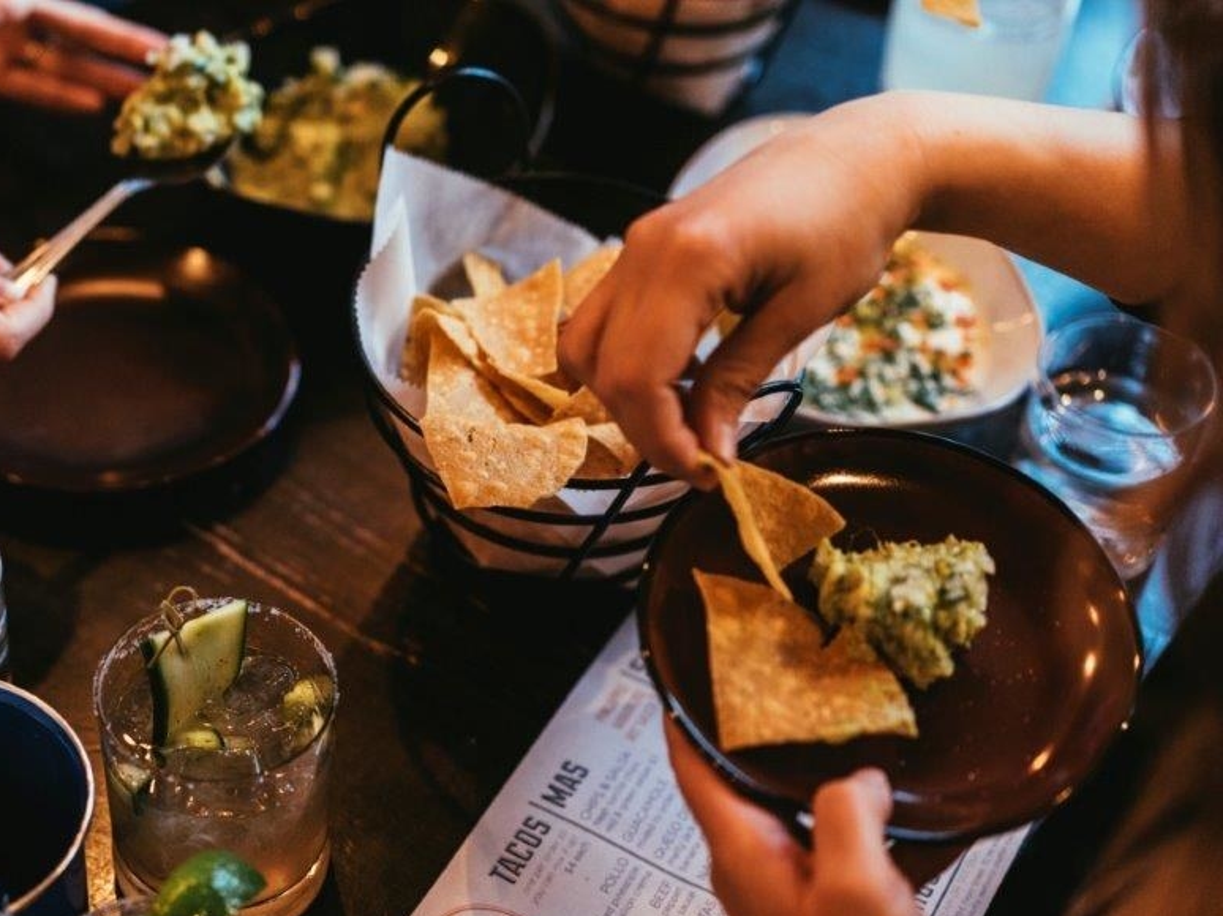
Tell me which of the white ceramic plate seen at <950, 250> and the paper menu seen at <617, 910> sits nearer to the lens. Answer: paper menu
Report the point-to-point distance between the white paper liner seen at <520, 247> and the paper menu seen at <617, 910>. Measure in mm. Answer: 279
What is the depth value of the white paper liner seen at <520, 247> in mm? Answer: 830
